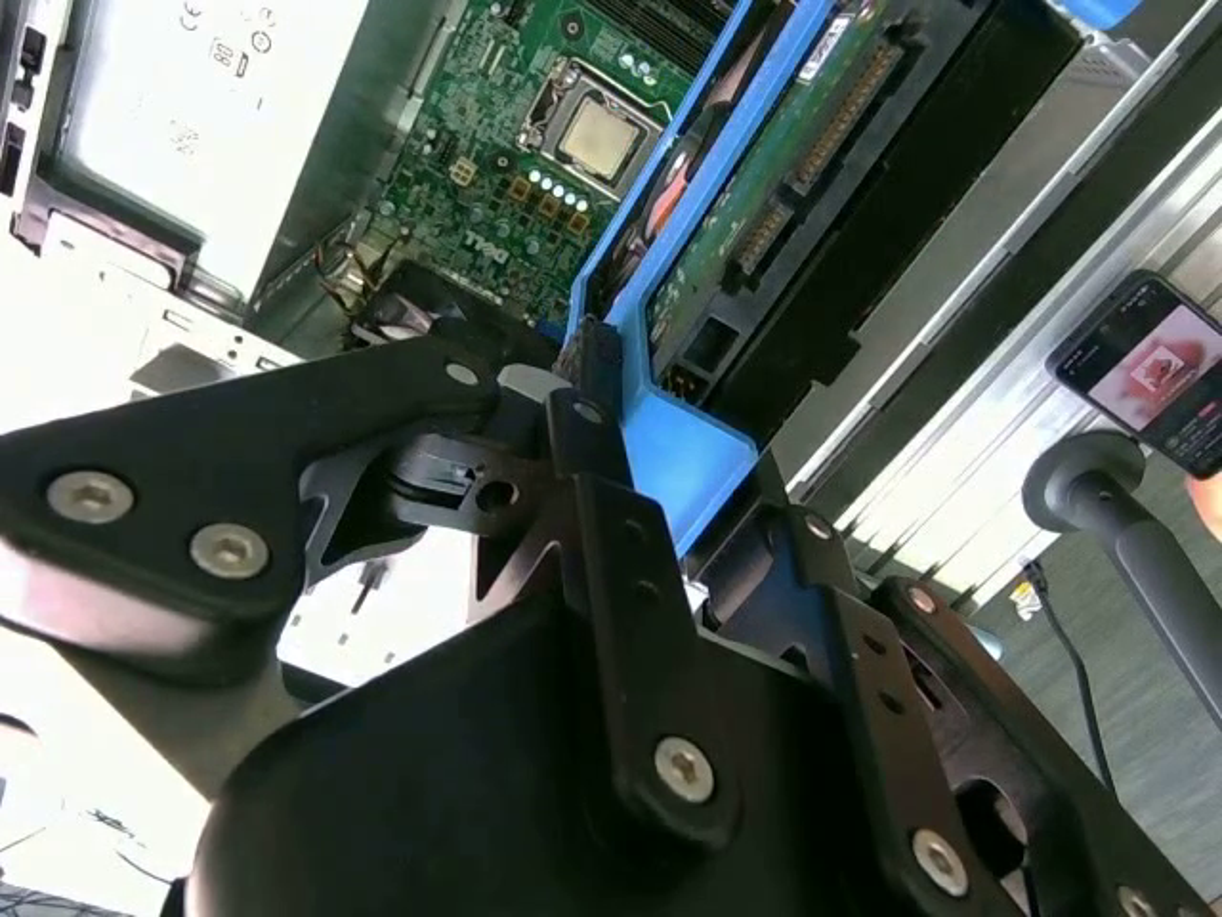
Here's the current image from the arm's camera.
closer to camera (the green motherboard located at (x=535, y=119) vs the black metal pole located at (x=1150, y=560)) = The green motherboard
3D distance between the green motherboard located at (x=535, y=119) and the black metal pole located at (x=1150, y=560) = 0.45 meters
